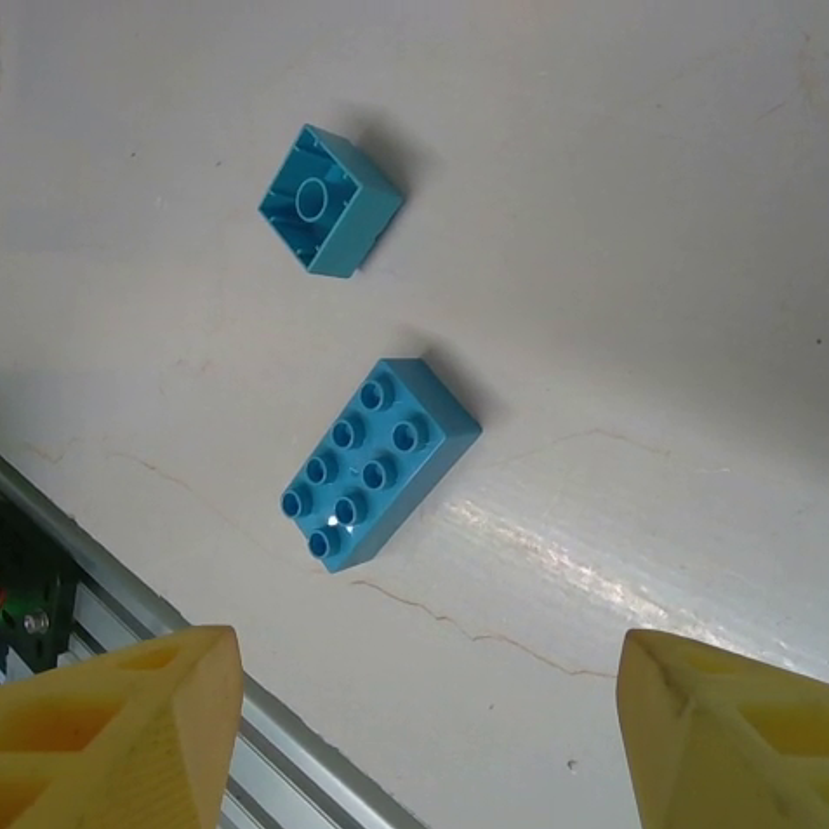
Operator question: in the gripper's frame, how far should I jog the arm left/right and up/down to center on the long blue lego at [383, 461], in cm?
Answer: Left 1.3 cm, down 2.6 cm
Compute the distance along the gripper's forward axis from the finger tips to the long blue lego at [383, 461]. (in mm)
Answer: 99 mm
